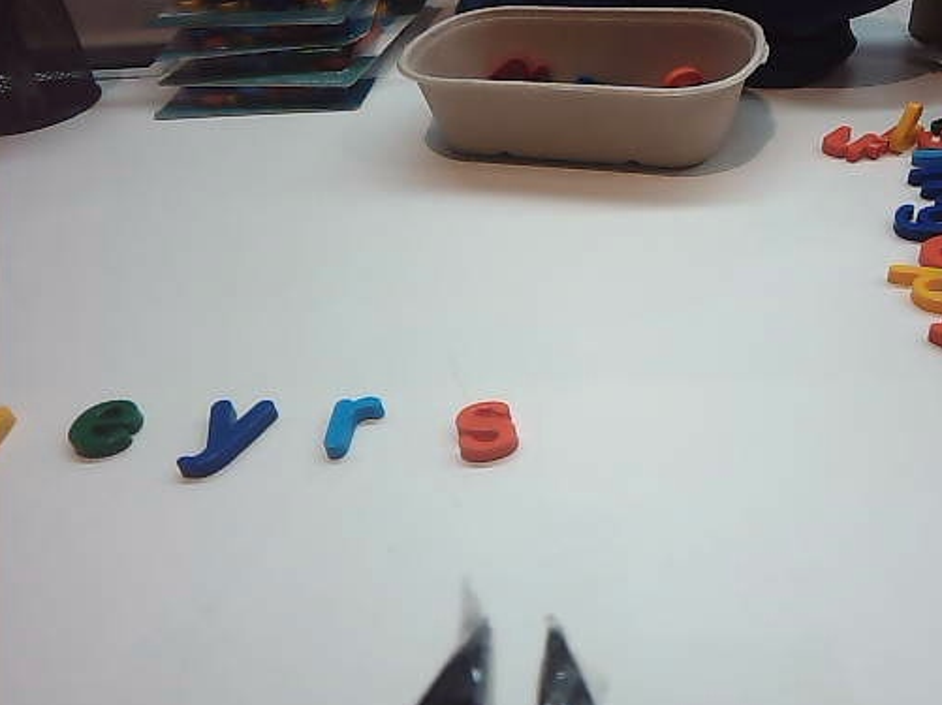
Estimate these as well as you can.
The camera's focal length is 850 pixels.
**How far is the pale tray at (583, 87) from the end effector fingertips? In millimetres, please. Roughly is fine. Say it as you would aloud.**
three hundred forty-two millimetres

